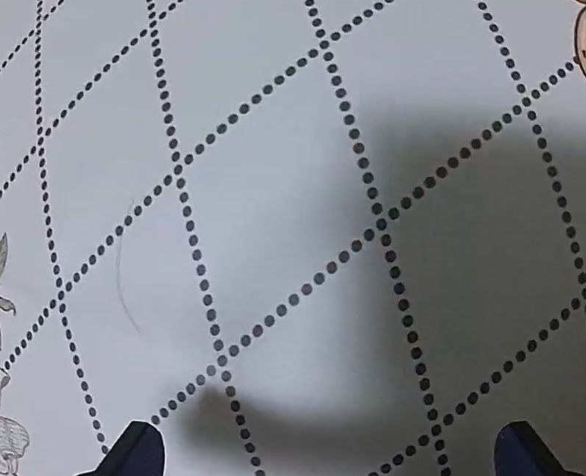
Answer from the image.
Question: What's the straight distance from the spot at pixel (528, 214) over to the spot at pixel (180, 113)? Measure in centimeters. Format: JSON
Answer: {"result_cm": 11.5}

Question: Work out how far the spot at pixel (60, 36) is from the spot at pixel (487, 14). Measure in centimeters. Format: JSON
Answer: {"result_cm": 16.7}

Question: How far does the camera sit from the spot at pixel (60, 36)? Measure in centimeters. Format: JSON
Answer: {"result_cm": 16.3}

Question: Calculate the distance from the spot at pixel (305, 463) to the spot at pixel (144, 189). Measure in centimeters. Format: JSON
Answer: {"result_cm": 10.2}

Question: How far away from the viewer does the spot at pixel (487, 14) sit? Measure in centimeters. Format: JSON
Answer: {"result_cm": 13.1}

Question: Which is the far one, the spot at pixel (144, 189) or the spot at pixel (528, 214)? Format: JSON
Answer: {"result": "spot at pixel (144, 189)"}

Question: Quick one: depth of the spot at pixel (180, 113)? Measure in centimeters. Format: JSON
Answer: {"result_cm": 14.6}

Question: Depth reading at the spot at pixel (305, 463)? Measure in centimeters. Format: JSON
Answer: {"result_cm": 12.6}

